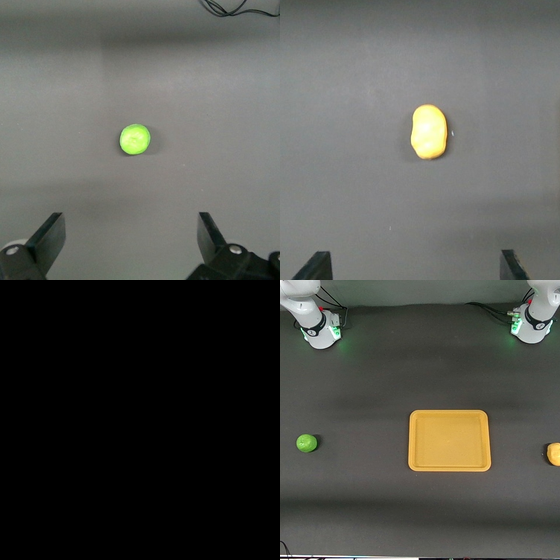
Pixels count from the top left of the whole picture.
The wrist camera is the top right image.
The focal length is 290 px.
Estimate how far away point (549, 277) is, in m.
0.561
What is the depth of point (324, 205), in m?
0.563
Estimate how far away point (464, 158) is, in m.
0.546
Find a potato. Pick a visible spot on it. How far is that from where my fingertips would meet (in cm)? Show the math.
Where the fingertips would meet: pixel (416, 269), depth ≈ 16.4 cm
Potato: pixel (430, 132), depth ≈ 49.7 cm
Ahead = object depth - fingertip depth = 49.7 - 16.4 = 33.3 cm
Right of the fingertips ≈ 0.3 cm
Down from the fingertips ≈ -11.1 cm
Total distance = sqrt(ahead^2 + right^2 + down^2) = sqrt(33.3^2 + 0.3^2 + (-11.1)^2) = 35.1 cm
